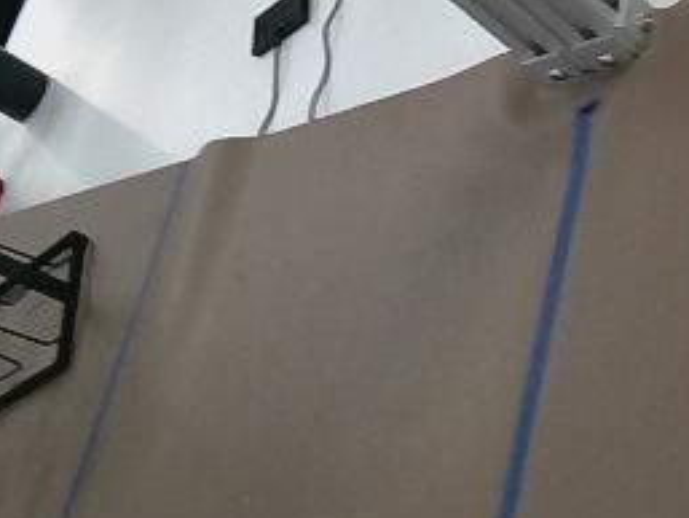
The camera depth at pixel x=272, y=234 is 0.827 m.
The difference in camera distance, pixel x=108, y=208 minus pixel x=583, y=259, is 0.414 m.
As the crow flies, pixel x=272, y=234 to pixel x=583, y=259 is 0.273 m.
Pixel x=290, y=331 appears at a camera distance of 0.764 m.
